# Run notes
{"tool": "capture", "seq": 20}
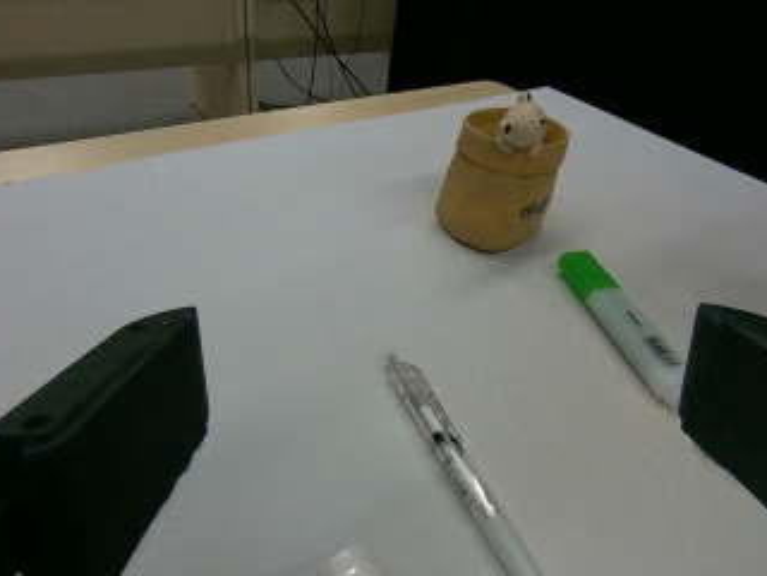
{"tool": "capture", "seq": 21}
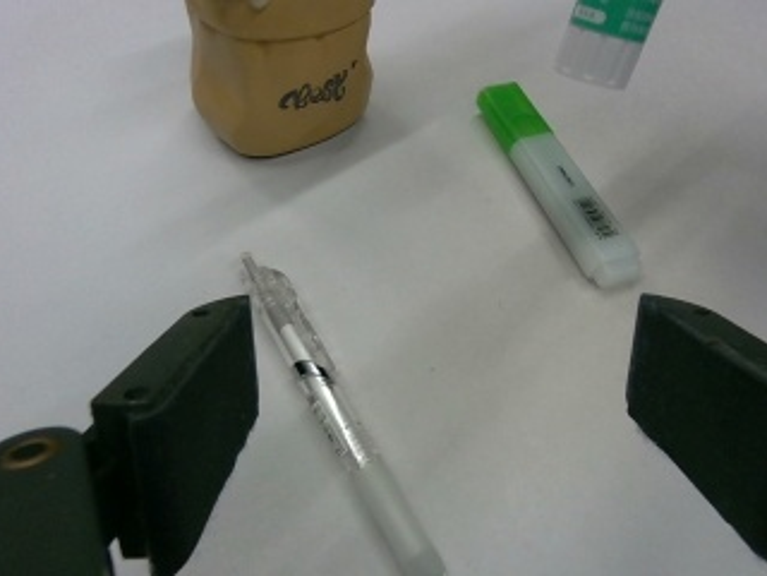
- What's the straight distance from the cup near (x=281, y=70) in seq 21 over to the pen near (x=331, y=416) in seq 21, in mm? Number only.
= 135
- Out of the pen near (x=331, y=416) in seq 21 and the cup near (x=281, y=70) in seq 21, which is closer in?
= pen
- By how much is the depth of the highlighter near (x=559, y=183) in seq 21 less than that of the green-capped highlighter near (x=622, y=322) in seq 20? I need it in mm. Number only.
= 64
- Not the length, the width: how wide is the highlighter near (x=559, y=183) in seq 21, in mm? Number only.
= 23
